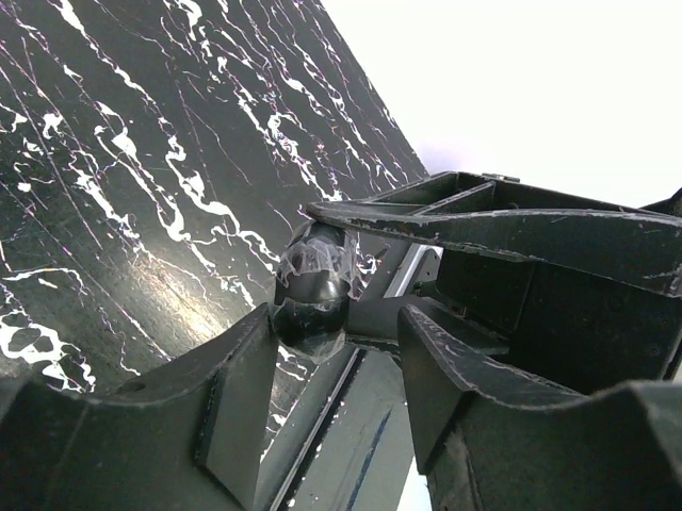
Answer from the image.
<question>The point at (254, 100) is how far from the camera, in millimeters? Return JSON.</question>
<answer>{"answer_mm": 443}</answer>
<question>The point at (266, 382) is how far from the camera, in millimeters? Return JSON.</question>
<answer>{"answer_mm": 125}</answer>
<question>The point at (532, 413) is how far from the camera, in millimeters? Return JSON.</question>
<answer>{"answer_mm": 48}</answer>
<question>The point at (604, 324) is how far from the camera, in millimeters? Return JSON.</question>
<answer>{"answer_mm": 139}</answer>
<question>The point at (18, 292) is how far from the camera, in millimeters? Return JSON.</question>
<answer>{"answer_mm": 245}</answer>
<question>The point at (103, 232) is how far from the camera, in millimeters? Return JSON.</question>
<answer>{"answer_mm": 291}</answer>
